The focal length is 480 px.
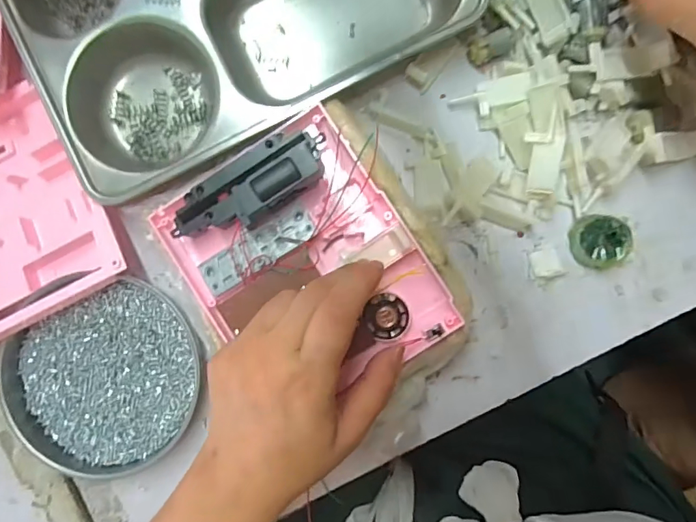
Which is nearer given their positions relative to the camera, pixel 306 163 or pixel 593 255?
pixel 306 163

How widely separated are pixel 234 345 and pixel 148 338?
10.9cm

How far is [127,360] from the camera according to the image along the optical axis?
332mm

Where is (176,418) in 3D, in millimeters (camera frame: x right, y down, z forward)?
(-118, 108, 321)

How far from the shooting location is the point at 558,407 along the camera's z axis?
1.322 feet

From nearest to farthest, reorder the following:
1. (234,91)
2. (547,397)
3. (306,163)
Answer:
(306,163) → (234,91) → (547,397)

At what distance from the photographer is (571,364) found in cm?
33.0

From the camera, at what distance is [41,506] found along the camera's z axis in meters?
0.330

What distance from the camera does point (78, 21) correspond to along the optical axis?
334mm

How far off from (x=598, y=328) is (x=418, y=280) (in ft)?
0.420

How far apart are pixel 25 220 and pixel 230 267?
147 mm

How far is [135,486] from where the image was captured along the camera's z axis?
0.338 m

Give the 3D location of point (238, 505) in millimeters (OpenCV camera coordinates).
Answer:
(-58, 128, 250)

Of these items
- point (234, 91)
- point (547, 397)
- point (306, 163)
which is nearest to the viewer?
point (306, 163)

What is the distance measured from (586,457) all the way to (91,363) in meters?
0.375

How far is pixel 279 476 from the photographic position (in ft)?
0.817

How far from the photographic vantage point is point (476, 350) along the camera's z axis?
334 mm

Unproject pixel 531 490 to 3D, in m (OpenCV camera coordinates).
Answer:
(0.131, 0.165, 0.355)

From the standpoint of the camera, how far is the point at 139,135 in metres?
0.332

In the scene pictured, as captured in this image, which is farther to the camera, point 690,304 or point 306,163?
point 690,304

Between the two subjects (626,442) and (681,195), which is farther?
(626,442)

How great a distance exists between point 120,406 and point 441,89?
1.025ft

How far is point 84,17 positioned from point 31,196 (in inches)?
5.26
